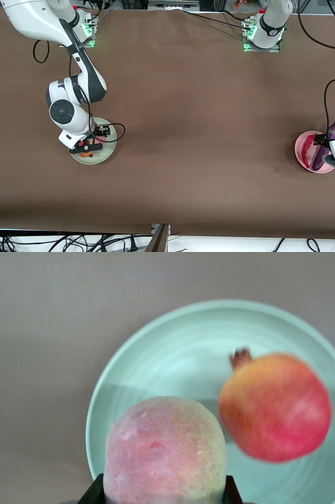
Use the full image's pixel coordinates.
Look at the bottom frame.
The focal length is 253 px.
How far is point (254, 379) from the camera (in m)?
0.161
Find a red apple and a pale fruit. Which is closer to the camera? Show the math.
Red apple: at (275, 406), depth ≈ 15.3 cm
Pale fruit: at (165, 465), depth ≈ 11.4 cm
Compare the depths: 11.4 < 15.3
Answer: pale fruit
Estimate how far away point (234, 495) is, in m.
0.128
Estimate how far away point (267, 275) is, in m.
0.207
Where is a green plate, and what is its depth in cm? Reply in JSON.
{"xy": [168, 359], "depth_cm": 20.9}
